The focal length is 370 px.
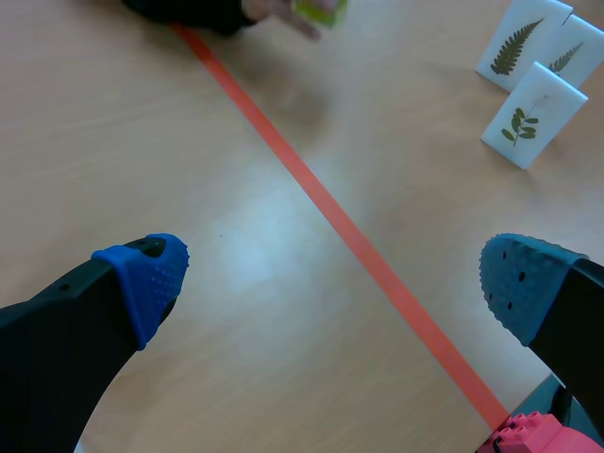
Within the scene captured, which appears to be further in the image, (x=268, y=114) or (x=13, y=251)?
(x=268, y=114)

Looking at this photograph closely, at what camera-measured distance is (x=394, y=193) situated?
36.5 cm

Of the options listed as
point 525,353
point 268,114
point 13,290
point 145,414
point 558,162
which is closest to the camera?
point 145,414

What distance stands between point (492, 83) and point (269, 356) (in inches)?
17.91

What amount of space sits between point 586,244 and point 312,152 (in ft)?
0.96

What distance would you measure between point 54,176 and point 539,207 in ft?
1.54

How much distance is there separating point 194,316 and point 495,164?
35.2cm

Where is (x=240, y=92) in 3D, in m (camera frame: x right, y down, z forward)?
(-0.071, -0.154, 0.404)

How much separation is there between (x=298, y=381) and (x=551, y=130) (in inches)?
13.76

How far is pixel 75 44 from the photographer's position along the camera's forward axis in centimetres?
40.3

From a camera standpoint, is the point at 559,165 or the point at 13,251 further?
the point at 559,165

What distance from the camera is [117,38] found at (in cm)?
41.9

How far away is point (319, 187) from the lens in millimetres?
354

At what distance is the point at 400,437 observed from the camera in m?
0.26

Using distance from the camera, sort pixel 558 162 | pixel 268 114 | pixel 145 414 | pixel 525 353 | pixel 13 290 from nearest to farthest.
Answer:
pixel 145 414, pixel 13 290, pixel 525 353, pixel 268 114, pixel 558 162

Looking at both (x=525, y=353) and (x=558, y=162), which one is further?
(x=558, y=162)

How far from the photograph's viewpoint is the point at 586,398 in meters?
0.08

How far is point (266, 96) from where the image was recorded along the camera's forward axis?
1.334 feet

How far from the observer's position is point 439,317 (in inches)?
11.98

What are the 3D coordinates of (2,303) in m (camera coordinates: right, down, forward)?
(-0.214, 0.049, 0.260)

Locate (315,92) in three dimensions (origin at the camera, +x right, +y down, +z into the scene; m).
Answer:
(0.012, -0.162, 0.424)

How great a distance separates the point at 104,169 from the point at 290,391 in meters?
0.25

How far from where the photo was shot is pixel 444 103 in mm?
450
